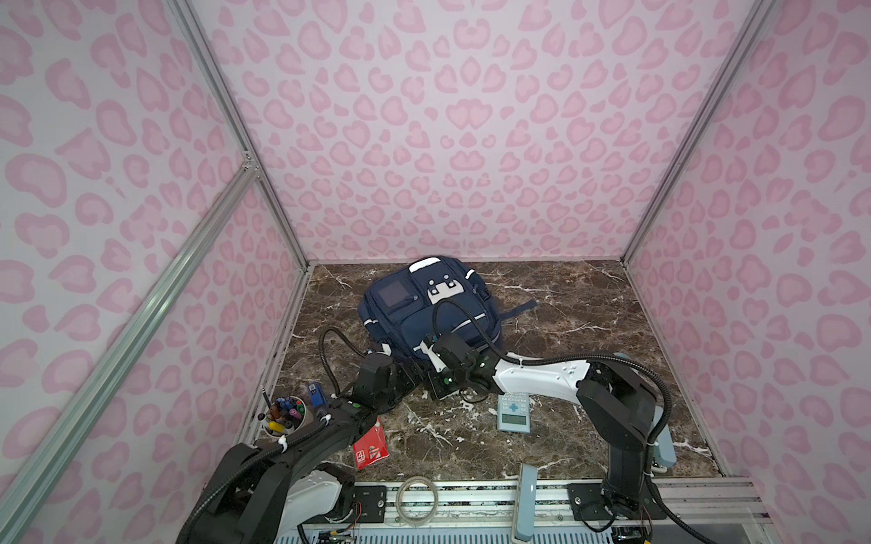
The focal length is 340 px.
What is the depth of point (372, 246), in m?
1.223
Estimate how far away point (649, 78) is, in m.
0.823
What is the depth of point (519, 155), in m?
0.975
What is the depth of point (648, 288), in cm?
116.1
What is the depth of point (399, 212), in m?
1.114
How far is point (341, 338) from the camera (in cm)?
78.4
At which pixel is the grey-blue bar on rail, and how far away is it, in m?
(529, 473), 0.756 m
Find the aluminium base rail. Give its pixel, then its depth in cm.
(460, 502), 76.2 cm
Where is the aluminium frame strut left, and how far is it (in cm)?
(161, 292), 63.9 cm
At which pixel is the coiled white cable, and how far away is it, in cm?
(422, 479), 76.6 cm
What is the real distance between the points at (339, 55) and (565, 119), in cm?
58.1
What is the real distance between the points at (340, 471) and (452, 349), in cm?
32.6
